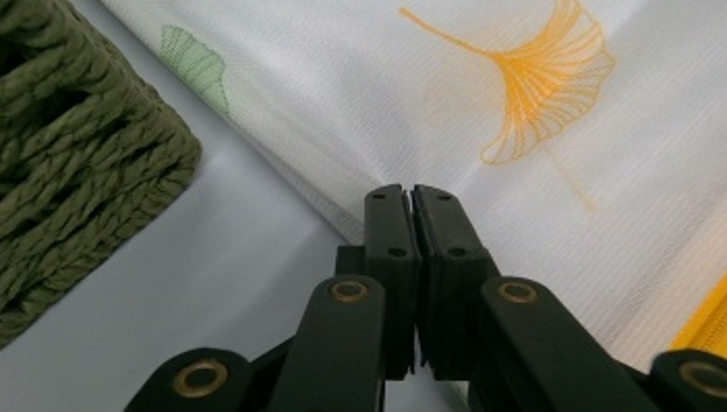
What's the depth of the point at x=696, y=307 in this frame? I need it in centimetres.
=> 10.6 cm, roughly.
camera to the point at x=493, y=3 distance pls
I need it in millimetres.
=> The camera is 134 mm from the point at x=493, y=3.
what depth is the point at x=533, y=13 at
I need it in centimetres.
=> That's 13.4 cm.
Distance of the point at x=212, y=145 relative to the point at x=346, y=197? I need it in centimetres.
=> Around 4.4 cm.
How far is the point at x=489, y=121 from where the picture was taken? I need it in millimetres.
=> Roughly 125 mm.
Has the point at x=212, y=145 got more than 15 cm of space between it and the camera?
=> no
